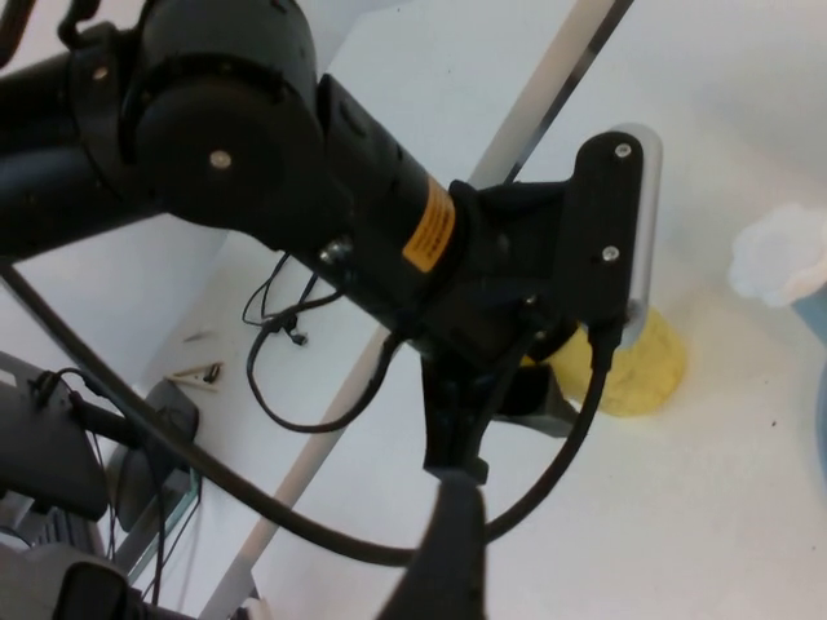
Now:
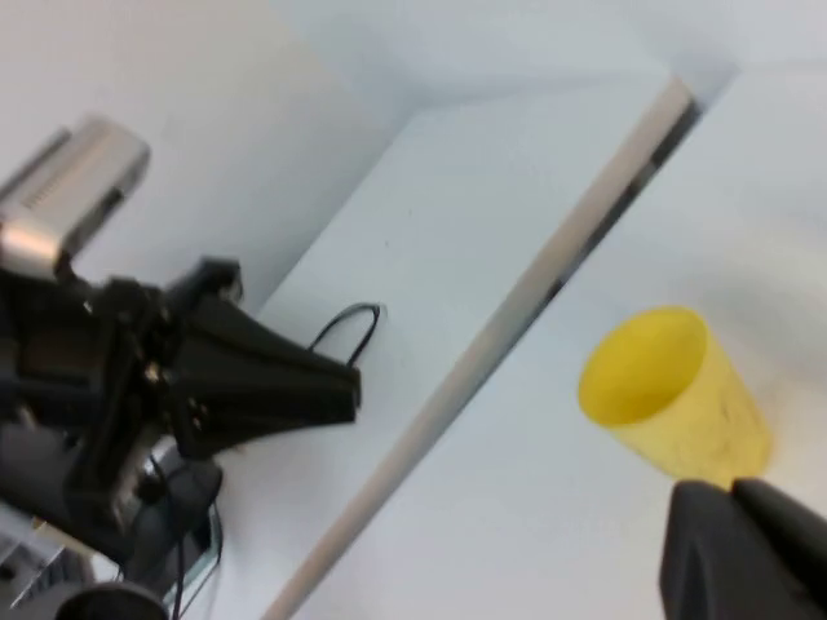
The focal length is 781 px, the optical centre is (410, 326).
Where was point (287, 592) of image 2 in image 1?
[260, 529]
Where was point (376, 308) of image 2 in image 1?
hidden
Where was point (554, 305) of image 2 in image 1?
hidden
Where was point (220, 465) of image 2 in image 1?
[195, 404]
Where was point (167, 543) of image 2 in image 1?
[152, 488]
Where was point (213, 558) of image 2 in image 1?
[194, 499]
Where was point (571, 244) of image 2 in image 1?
[510, 149]
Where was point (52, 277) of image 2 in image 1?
moved
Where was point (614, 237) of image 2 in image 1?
[545, 140]
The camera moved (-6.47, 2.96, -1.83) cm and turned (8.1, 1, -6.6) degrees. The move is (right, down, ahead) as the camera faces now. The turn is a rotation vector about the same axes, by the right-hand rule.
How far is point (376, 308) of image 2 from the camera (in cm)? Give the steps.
Same point in image 1: hidden, so can't triangulate
Estimated depth ≈ 92.8 cm
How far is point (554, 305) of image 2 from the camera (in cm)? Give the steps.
Same point in image 1: hidden, so can't triangulate
Estimated depth ≈ 67.6 cm
